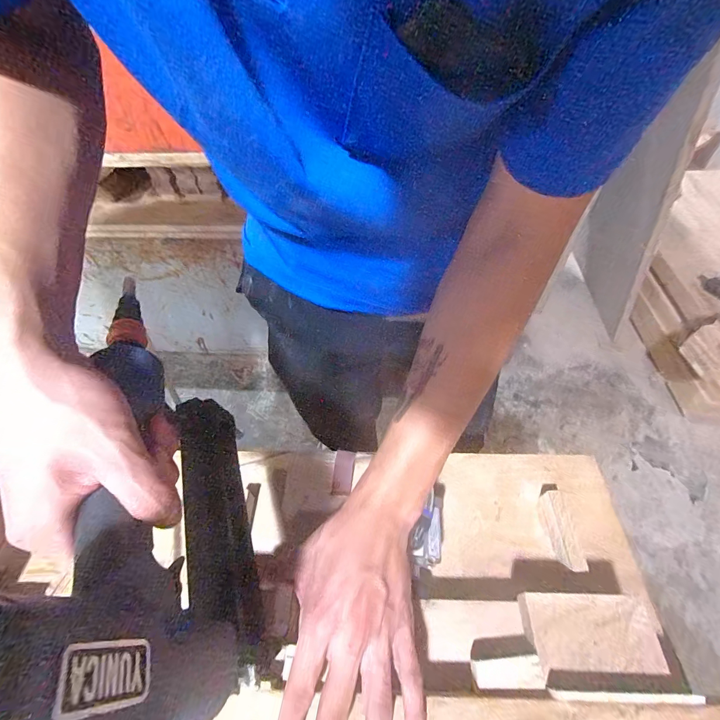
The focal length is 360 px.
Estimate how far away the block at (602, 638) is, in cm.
28.5
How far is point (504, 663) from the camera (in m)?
0.268
